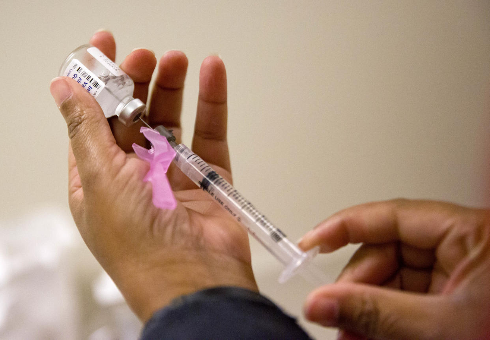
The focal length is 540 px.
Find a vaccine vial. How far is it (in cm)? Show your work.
Position in the image: (104, 83)
Opposite edges: (72, 52), (139, 117)
Apparent size = √((139 - 72)² + (117 - 52)²) = 93 px
Actual size ≈ 4.9 cm
Depth = focal length · actual size / apparent size = 540 · 4.9 / 93 = 28.5 cm
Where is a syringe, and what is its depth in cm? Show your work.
Position in the image: (244, 213)
Opposite edges: (143, 121), (325, 282)
Apparent size = √((325 - 143)² + (282 - 121)²) = 243 px
Actual size ≈ 12.0 cm
Depth = focal length · actual size / apparent size = 540 · 12.0 / 243 = 26.7 cm
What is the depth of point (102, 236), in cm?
26.6
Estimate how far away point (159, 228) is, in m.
0.258
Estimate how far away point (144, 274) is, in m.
0.252
